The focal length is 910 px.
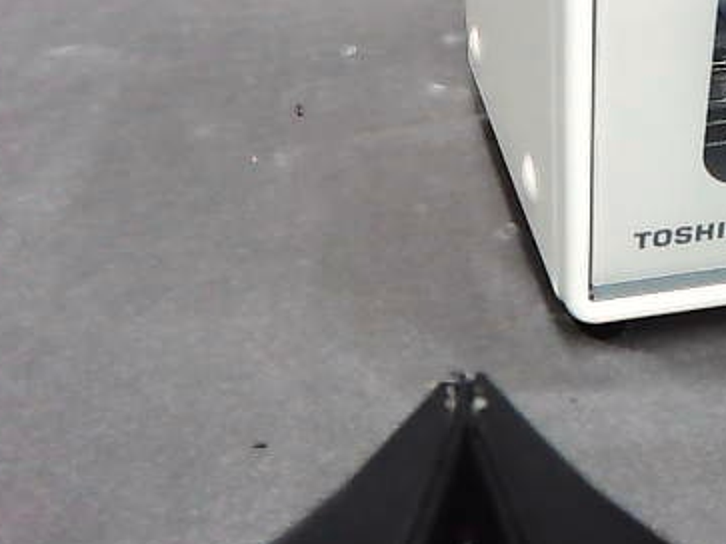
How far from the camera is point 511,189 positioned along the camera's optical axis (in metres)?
0.387

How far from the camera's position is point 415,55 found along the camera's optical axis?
52.0cm

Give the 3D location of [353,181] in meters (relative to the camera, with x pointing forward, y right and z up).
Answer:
(0.409, -0.005, 0.041)

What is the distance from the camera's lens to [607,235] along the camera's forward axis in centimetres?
25.8

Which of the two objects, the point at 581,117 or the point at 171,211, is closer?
the point at 581,117

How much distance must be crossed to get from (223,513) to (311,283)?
0.350 feet

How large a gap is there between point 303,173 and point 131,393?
0.145 meters

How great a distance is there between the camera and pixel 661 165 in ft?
0.802

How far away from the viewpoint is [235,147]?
44.8 cm

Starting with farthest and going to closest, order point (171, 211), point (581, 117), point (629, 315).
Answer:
1. point (171, 211)
2. point (629, 315)
3. point (581, 117)

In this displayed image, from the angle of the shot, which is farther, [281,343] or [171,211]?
[171,211]

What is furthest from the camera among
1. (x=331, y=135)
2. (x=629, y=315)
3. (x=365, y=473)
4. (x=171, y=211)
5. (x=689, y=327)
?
(x=331, y=135)

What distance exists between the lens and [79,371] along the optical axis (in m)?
0.324

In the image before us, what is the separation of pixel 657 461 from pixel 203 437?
137 millimetres

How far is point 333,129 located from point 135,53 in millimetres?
182

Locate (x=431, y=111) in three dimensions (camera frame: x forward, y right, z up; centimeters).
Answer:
(45.8, 3.4, 8.2)

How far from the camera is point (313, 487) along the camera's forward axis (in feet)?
0.882

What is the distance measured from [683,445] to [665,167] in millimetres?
82

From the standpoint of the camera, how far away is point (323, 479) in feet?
0.890

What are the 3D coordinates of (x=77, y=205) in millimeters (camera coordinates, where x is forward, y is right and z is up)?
(418, -125, 30)

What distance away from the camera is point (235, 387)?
1.009 ft

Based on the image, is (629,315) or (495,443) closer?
(495,443)
